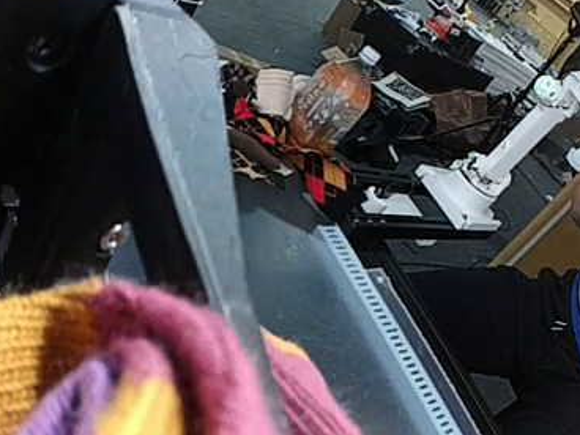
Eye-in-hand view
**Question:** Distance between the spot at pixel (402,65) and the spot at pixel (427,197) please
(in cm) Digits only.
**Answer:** 255.0

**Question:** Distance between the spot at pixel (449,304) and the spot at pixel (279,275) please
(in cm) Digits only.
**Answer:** 44.8

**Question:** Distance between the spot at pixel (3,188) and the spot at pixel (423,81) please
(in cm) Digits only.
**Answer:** 360.3

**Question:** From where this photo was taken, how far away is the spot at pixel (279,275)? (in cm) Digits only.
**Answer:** 66.0

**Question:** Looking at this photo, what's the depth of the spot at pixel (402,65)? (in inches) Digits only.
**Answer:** 131.1

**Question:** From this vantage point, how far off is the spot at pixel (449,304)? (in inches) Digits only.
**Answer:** 38.2

